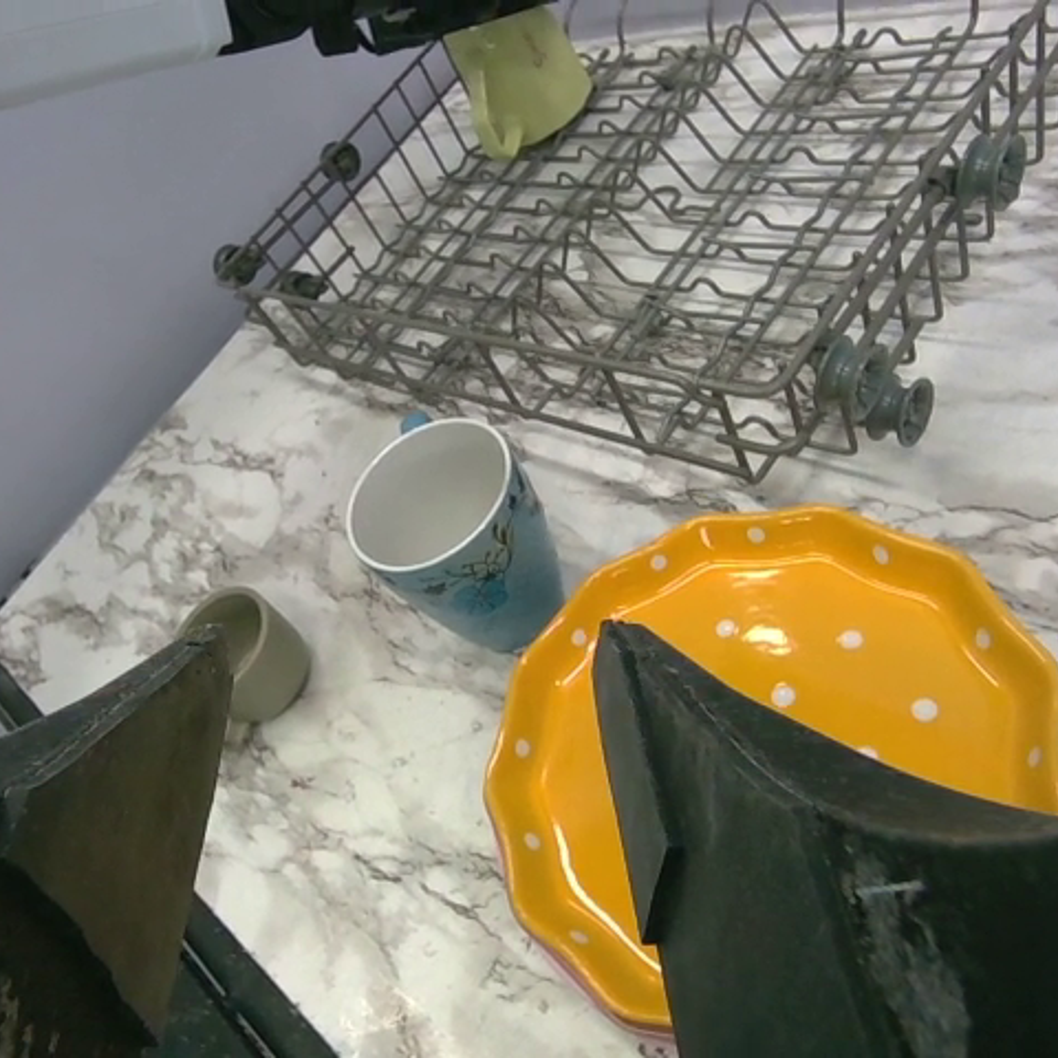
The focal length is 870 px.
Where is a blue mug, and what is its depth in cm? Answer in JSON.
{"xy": [446, 519], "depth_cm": 42.5}
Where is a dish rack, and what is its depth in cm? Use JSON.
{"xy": [699, 281], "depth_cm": 50.7}
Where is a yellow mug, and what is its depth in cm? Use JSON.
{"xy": [523, 76], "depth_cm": 63.9}
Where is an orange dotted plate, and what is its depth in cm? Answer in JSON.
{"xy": [856, 627], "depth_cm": 31.5}
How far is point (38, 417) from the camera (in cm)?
71.2
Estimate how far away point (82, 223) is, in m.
0.69
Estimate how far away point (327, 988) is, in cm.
38.5
